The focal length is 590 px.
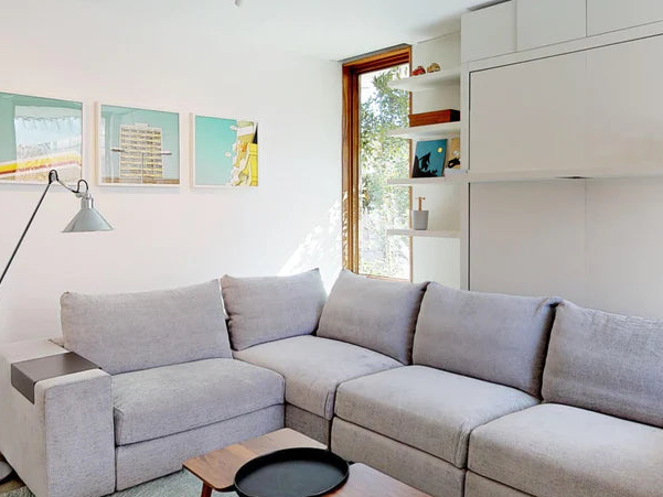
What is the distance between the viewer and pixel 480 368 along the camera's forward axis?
2924 mm

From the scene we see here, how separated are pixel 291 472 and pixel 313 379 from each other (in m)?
0.95

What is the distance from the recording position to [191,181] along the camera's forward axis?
171 inches

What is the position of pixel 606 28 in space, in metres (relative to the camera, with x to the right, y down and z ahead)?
(1.41, -1.14, 2.87)

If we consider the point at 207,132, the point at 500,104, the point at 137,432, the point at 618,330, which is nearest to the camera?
the point at 618,330

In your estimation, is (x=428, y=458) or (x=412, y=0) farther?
(x=412, y=0)

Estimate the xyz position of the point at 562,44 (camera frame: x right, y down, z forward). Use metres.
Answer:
(1.26, -1.11, 3.08)

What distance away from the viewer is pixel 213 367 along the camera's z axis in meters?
3.39

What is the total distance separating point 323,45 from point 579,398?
3241 mm

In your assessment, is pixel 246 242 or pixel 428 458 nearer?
pixel 428 458

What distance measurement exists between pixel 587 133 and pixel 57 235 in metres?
3.12

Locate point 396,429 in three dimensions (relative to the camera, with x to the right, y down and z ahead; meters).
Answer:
(0.30, 0.82, 2.67)

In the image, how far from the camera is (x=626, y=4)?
2778 millimetres

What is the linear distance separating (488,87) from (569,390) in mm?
1902

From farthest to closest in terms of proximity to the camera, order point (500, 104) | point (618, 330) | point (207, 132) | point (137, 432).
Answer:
1. point (207, 132)
2. point (500, 104)
3. point (137, 432)
4. point (618, 330)

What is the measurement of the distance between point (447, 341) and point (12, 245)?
2.53 m

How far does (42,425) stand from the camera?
2.69m

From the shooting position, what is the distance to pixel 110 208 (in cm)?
404

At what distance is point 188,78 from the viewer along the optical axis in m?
4.32

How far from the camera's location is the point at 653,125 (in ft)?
8.83

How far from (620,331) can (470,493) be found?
940 millimetres

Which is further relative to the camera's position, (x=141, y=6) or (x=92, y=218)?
(x=141, y=6)

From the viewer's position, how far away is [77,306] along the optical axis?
335cm
